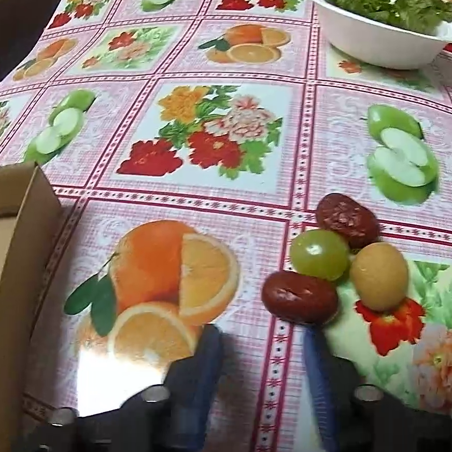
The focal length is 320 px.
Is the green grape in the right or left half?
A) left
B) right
B)
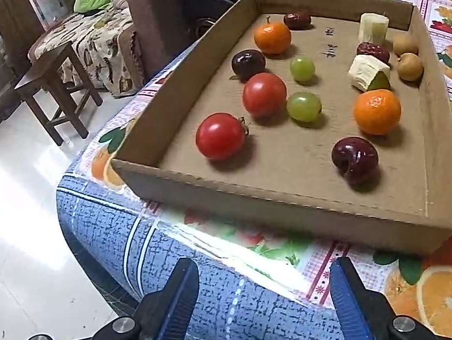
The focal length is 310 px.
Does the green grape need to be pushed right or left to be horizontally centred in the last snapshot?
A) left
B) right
A)
